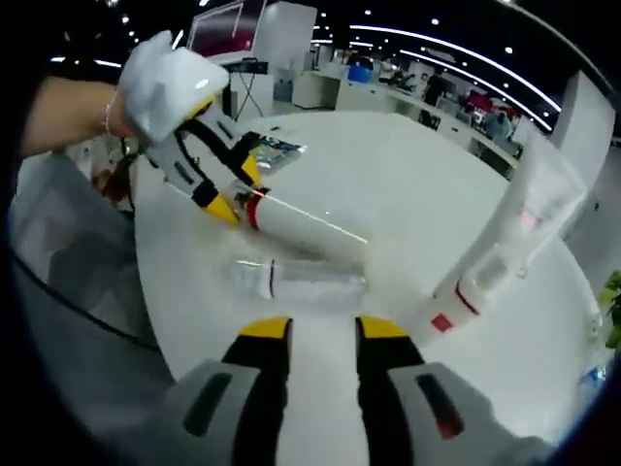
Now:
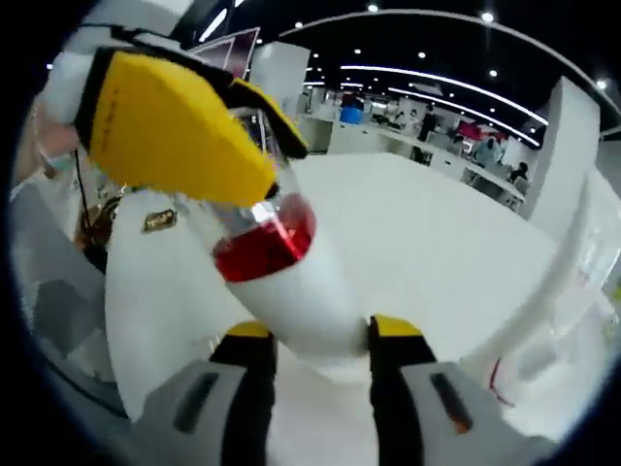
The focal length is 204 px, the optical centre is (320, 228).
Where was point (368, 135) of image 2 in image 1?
[376, 94]
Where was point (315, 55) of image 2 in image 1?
[323, 14]
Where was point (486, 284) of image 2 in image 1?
[474, 237]
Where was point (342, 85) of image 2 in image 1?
[351, 44]
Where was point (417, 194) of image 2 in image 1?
[419, 153]
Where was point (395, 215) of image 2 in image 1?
[396, 167]
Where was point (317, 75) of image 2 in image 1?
[325, 33]
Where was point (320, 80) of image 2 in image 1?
[328, 38]
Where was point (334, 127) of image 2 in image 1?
[341, 85]
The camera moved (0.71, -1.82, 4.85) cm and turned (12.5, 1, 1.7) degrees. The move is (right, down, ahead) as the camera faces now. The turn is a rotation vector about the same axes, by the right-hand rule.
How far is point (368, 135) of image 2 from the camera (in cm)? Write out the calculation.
Same point in image 1: (376, 94)
Lens distortion: too large to triangulate
Estimated depth: about 251.1 cm
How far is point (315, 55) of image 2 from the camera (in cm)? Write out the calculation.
Same point in image 1: (323, 14)
Lens distortion: too large to triangulate
Estimated depth: about 406.4 cm
